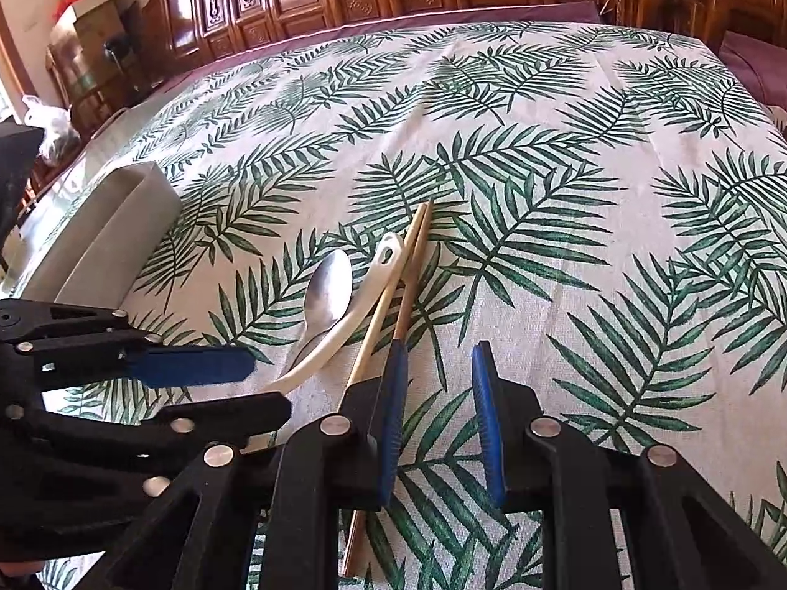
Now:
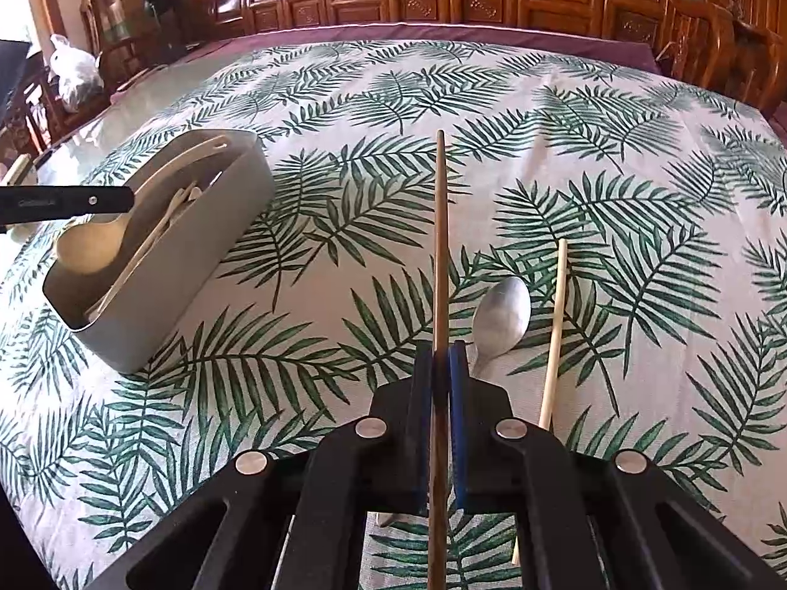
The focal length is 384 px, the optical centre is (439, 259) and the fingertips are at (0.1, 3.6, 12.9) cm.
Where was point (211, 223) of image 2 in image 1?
[121, 246]
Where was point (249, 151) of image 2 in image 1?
[147, 178]
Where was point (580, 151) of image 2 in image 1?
[460, 111]
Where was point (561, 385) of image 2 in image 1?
[375, 360]
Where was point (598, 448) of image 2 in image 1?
[415, 429]
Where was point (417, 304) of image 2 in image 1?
[264, 290]
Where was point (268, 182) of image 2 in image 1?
[172, 202]
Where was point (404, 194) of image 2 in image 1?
[276, 190]
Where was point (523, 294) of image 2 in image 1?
[342, 268]
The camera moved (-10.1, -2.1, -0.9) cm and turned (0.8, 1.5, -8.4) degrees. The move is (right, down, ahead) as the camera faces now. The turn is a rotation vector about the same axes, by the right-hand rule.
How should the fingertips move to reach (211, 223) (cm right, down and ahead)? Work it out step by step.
In image 1: (121, 246)
Lens distortion: too large to triangulate
Depth by eye ≈ 23.6 cm
Right of the camera ≈ -16.1 cm
Down from the camera ≈ -2.5 cm
Offset = (right, down, depth) - fingertips = (-16.1, -2.5, 23.6) - (0.1, 3.6, 12.9) = (-16.2, -6.1, 10.7) cm
Between the fingers? no
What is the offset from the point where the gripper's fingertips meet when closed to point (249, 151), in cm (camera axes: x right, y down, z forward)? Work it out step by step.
In image 1: (147, 178)
Lens distortion: too large to triangulate
Depth by eye ≈ 25.5 cm
Right of the camera ≈ -14.2 cm
Down from the camera ≈ -8.1 cm
Offset = (right, down, depth) - fingertips = (-14.2, -8.1, 25.5) - (0.1, 3.6, 12.9) = (-14.3, -11.7, 12.6) cm
Between the fingers? no
